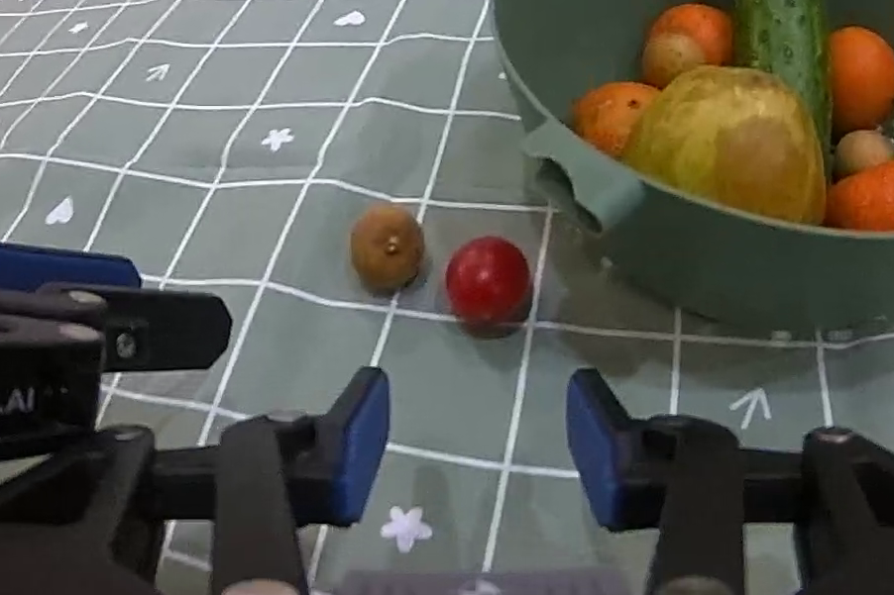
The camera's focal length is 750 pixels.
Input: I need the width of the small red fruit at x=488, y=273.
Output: approx. 2.7 cm
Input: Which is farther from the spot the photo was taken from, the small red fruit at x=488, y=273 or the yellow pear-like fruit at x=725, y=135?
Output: the small red fruit
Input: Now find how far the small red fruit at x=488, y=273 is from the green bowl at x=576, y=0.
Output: approx. 11.6 cm
